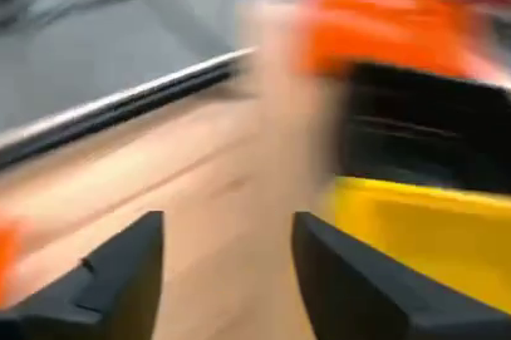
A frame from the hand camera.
[request] with the yellow basket @ <505, 247> stationary, does the gripper need to move left to line up with it? Reply YES or NO.
[reply] NO
[request] moving the gripper 20 cm forward: do the fingertips end up past the yellow basket @ <505, 247>? Reply YES or NO.
[reply] YES
